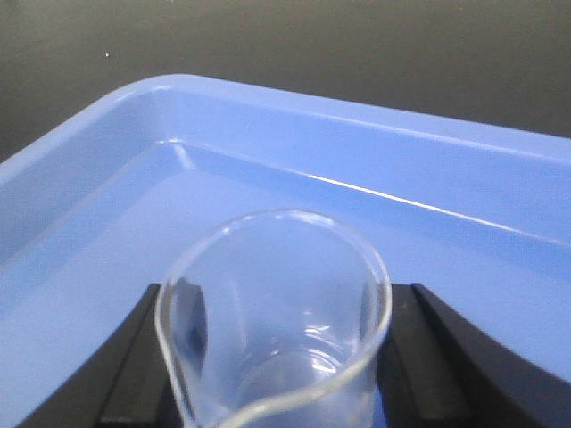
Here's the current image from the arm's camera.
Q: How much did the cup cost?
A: The photo can't show what the cup cost.
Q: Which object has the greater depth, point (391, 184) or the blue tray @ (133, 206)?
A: The blue tray @ (133, 206).
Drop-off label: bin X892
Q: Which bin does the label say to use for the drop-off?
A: Bin X892
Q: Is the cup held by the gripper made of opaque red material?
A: No, the cup is clear and see-through.
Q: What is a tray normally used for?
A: It is normally used for holding or carrying things.
